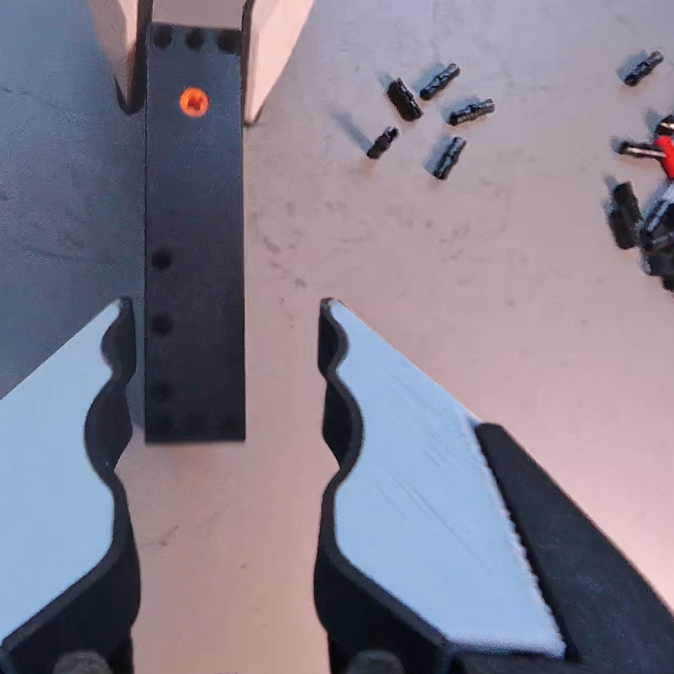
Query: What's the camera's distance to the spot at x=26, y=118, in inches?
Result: about 6.9in
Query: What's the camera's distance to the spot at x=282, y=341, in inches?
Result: about 7.6in
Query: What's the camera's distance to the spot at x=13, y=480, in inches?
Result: about 2.9in
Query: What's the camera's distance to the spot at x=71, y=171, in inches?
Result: about 7.0in
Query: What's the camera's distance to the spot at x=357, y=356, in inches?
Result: about 4.5in
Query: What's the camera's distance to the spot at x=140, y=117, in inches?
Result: about 7.4in
